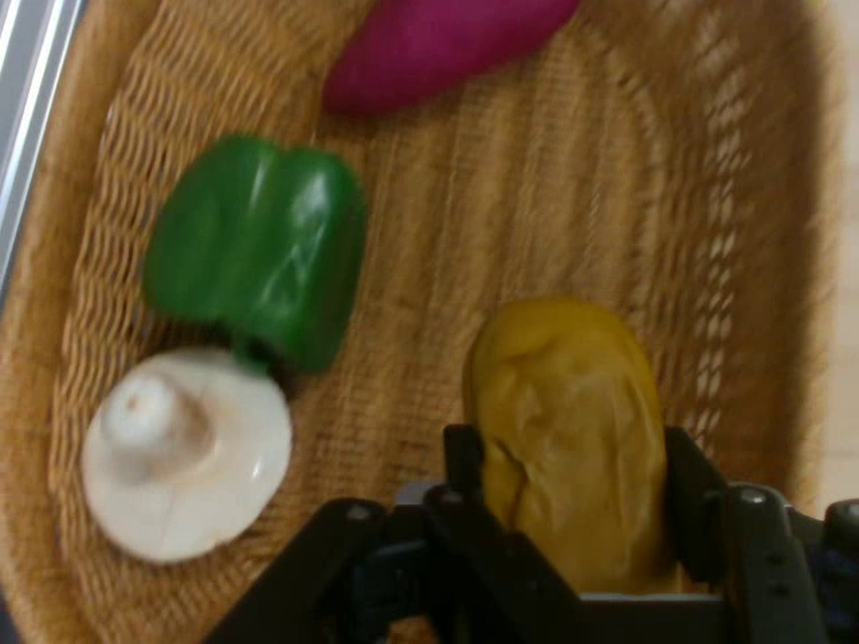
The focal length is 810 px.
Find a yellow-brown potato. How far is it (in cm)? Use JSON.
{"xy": [561, 396], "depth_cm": 16.4}
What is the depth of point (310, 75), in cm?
36.3
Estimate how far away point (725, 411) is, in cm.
28.1
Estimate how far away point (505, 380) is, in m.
0.168
